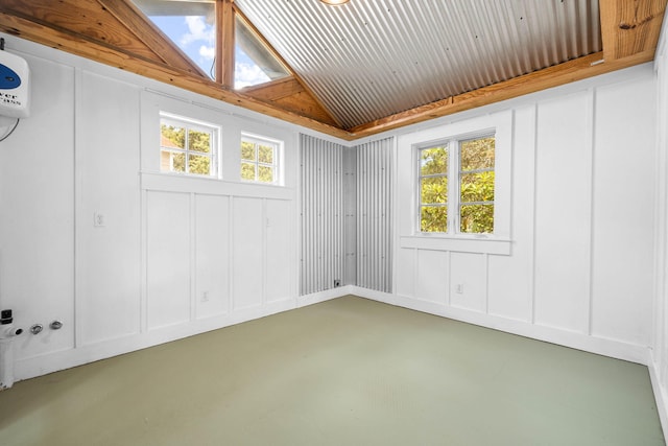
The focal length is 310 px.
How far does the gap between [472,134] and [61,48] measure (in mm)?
3983

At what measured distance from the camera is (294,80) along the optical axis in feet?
14.8

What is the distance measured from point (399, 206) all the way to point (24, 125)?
3.91m

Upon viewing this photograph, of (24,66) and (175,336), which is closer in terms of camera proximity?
(24,66)

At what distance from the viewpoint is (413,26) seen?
3168 mm

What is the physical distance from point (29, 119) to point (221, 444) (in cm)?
274

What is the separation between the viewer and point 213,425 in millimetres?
1783

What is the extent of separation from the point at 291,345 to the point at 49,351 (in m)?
1.93

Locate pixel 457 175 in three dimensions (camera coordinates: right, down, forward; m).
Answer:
(1.56, -0.59, 3.85)

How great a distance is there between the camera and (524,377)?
236 centimetres

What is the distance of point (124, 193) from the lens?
9.23 feet

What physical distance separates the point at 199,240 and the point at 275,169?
4.63ft

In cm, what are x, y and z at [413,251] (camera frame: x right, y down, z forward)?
(110, 39, 421)

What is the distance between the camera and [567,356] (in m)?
2.71

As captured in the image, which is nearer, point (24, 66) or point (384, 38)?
point (24, 66)

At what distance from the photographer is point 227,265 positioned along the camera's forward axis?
11.6 feet

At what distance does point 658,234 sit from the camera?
2.32 metres

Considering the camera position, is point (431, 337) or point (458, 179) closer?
point (431, 337)

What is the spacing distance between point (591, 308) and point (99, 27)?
206 inches

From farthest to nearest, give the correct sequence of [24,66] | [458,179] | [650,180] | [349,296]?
[349,296], [458,179], [650,180], [24,66]

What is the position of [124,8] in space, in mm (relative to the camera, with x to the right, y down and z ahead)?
(-2038, -2084, 2979)

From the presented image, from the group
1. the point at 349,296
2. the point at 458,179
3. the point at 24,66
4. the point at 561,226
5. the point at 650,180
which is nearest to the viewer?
the point at 24,66

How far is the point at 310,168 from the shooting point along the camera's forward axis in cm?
449
